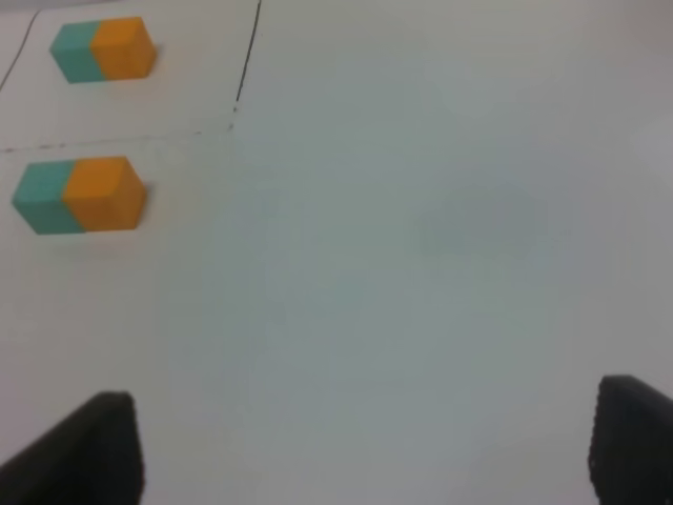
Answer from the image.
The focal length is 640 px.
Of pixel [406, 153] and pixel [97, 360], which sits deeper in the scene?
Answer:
pixel [406, 153]
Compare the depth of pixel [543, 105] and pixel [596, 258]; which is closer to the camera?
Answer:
pixel [596, 258]
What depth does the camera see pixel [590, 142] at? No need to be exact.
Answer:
approx. 467 mm
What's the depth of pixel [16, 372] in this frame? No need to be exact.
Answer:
approx. 411 mm
